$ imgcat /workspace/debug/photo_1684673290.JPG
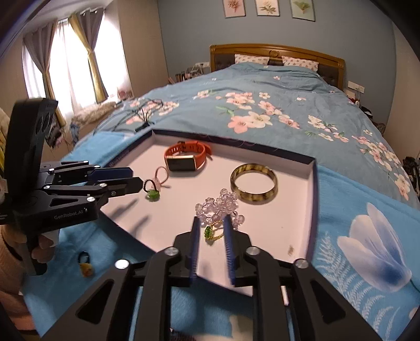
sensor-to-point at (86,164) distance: 15.7cm
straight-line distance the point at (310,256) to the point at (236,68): 194.8cm
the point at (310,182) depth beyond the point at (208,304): 7.7cm
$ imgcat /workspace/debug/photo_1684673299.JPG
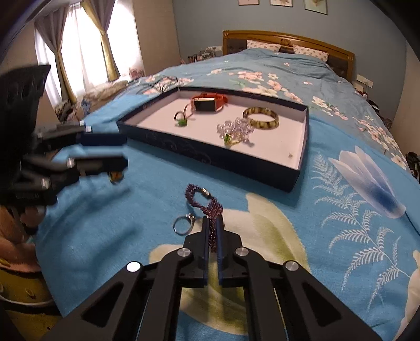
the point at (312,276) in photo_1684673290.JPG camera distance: 5.3cm
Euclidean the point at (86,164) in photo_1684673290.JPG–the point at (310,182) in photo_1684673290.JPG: 29.2cm
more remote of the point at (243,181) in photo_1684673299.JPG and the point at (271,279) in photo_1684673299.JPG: the point at (243,181) in photo_1684673299.JPG
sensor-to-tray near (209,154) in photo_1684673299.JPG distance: 17.6cm
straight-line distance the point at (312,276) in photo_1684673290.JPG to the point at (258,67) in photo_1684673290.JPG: 194.3cm
